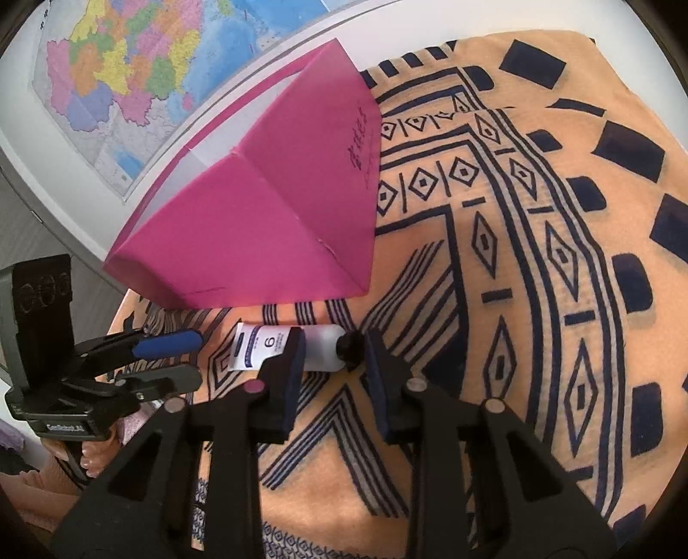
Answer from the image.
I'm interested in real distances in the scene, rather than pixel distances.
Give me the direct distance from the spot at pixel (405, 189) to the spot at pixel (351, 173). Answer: About 5.0 centimetres
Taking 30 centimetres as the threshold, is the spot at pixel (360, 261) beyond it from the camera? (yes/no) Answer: No
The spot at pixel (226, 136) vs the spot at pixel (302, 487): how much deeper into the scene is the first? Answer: About 22.9 centimetres
